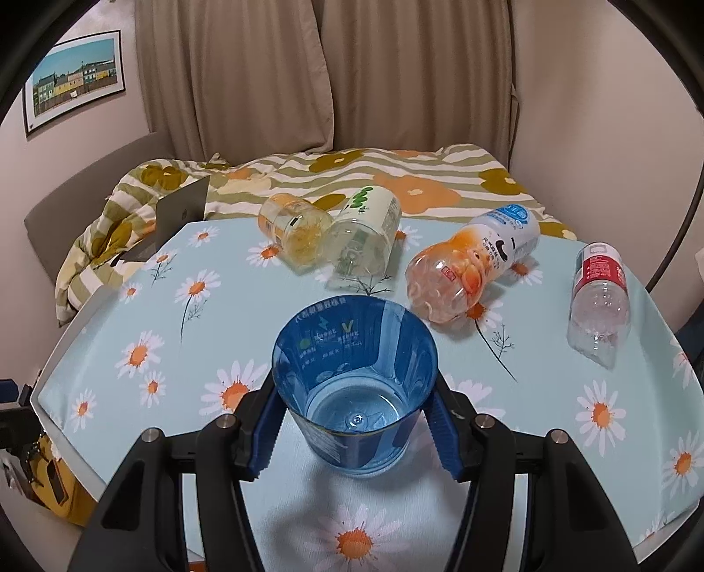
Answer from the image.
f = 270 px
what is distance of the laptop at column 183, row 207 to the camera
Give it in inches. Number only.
28.0
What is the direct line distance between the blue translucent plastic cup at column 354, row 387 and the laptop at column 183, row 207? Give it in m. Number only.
0.862
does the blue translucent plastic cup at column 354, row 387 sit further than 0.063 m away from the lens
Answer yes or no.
yes
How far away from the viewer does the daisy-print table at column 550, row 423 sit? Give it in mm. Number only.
140
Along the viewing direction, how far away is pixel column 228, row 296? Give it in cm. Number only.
25.8
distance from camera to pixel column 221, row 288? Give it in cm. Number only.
26.7
